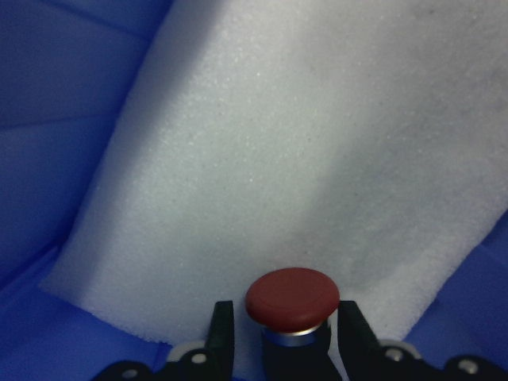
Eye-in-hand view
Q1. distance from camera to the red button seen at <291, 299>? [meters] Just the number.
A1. 0.142

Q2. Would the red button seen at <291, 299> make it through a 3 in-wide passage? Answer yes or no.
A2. Yes.

